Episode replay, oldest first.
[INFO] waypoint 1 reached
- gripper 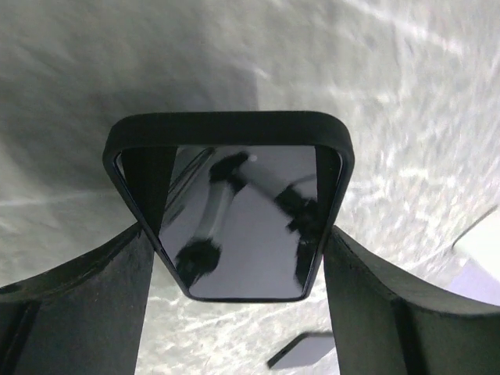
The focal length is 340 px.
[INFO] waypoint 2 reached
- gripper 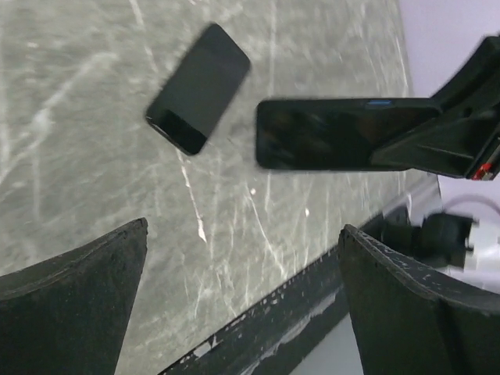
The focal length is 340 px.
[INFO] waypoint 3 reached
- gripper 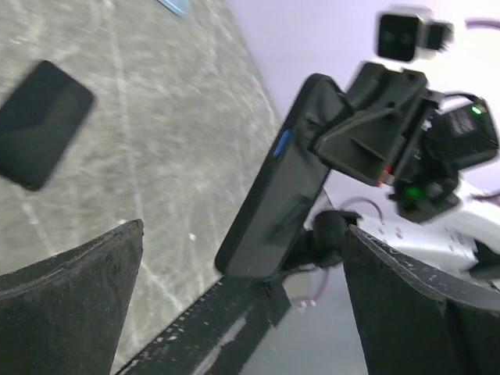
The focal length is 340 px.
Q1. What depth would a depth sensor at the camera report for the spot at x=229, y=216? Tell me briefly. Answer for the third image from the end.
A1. The spot at x=229, y=216 sits 11.8 centimetres from the camera.

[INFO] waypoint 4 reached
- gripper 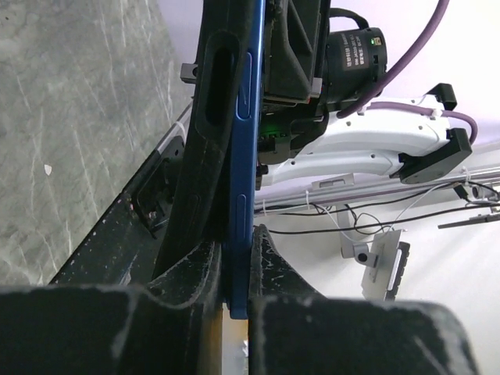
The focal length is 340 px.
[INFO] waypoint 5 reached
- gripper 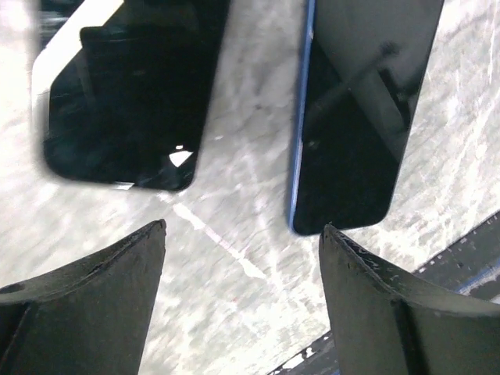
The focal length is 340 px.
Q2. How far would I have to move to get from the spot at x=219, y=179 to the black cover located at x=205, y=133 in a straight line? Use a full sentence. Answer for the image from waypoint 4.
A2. Taking depth into account, the spot at x=219, y=179 and the black cover located at x=205, y=133 are 1.7 centimetres apart.

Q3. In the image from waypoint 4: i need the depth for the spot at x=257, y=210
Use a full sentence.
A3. Relative to the camera, the spot at x=257, y=210 sits at a depth of 83.0 centimetres.

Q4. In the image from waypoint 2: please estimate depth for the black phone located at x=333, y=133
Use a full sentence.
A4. The distance between the lens and the black phone located at x=333, y=133 is 27.7 centimetres.

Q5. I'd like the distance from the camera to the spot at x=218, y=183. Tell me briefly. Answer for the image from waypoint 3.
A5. The spot at x=218, y=183 sits 55.5 centimetres from the camera.

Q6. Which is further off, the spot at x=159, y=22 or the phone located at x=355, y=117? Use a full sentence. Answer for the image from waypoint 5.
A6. Of the spot at x=159, y=22 and the phone located at x=355, y=117, the one farther from the camera is the phone located at x=355, y=117.

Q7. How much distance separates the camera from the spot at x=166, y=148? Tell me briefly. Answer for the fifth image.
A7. The camera depth at the spot at x=166, y=148 is 16.5 centimetres.

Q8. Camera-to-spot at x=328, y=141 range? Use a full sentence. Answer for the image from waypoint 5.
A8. From where the picture was taken, the spot at x=328, y=141 is about 18.4 centimetres away.

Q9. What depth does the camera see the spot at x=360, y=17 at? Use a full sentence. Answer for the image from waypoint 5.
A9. Relative to the camera, the spot at x=360, y=17 sits at a depth of 15.9 centimetres.

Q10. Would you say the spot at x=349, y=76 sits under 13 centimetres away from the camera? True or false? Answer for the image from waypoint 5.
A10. false

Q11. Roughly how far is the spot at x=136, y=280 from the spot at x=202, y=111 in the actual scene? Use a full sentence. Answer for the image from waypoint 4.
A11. The spot at x=202, y=111 lies at a distance from the spot at x=136, y=280 of about 33.4 centimetres.

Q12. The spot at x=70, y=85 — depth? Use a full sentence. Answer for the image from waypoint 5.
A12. From where the picture was taken, the spot at x=70, y=85 is about 14.1 centimetres away.

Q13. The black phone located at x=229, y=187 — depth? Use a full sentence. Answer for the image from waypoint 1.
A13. The camera is separated from the black phone located at x=229, y=187 by 10.5 centimetres.

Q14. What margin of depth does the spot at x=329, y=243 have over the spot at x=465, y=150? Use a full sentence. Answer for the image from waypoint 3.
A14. The spot at x=329, y=243 is more remote from the camera than the spot at x=465, y=150 by 20.0 centimetres.

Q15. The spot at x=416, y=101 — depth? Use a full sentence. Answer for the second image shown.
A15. The z-distance from the camera to the spot at x=416, y=101 is 26.9 centimetres.

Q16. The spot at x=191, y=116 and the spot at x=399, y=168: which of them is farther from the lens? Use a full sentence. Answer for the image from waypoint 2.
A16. Seen from the camera, of the spot at x=191, y=116 and the spot at x=399, y=168 the further one is the spot at x=191, y=116.

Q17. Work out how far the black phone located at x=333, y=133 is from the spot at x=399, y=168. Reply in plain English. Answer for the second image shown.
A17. Straight-line distance, the black phone located at x=333, y=133 to the spot at x=399, y=168: 7.2 centimetres.

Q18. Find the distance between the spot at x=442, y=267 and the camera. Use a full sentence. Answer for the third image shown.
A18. The picture puts the spot at x=442, y=267 at a depth of 54.1 centimetres.

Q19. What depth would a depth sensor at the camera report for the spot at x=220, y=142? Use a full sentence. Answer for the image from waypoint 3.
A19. In camera coordinates, the spot at x=220, y=142 has a depth of 59.5 centimetres.

